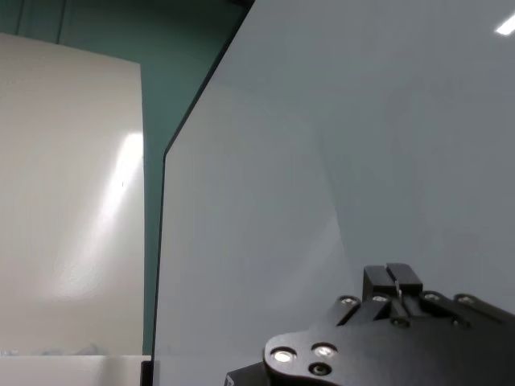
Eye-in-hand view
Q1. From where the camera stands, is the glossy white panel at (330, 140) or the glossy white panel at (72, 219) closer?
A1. The glossy white panel at (330, 140)

